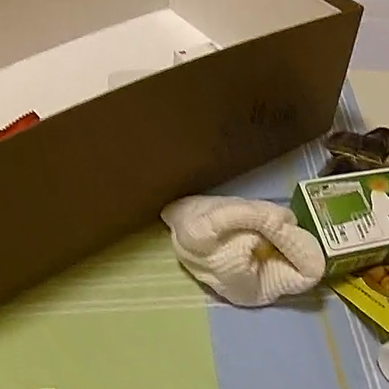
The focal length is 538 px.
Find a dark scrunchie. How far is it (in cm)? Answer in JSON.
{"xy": [360, 148], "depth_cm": 36.0}
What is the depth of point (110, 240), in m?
0.346
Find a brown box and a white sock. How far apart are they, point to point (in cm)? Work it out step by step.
Brown box: at (112, 170), depth ≈ 29.6 cm
White sock: at (249, 249), depth ≈ 29.9 cm
Offset across the image ≈ 9.0 cm
Depth offset = 29.9 - 29.6 = 0.3 cm
Distance = √(offset across the image² + depth offset²) = √(9.0² + 0.3²) = 9.0 cm
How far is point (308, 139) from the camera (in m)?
0.418
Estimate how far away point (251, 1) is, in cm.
42.3
